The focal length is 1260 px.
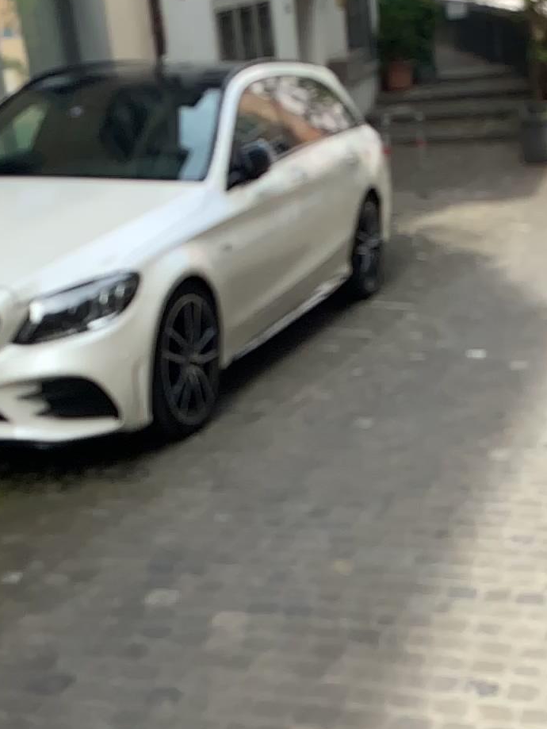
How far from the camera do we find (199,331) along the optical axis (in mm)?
5024

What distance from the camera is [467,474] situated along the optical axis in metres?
4.44

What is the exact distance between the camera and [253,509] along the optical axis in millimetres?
4297

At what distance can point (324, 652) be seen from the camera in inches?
127

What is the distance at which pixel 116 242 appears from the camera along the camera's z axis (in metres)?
5.01

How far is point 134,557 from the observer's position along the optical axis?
4.00m

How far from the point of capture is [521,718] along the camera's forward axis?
2.81 meters

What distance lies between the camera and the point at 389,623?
3.36m

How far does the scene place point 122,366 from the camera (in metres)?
4.73
